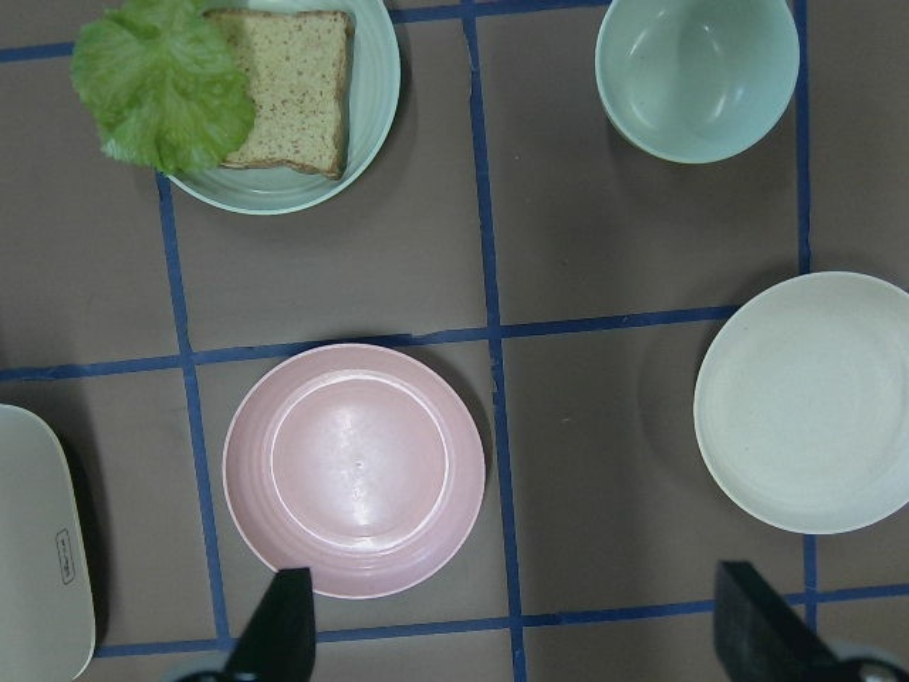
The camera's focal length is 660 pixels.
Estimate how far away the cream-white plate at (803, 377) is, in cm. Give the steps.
Real size ≈ 20.0 cm
Opposite edges: (801, 276), (801, 532)
Size in pixels = 532 - 276 = 256 px
Distance from the camera = focal length × real size / size in pixels = 660 × 20.0 / 256 = 51.6 cm
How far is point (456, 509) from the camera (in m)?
0.531
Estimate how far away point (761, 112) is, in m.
0.457
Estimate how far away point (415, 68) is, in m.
0.498
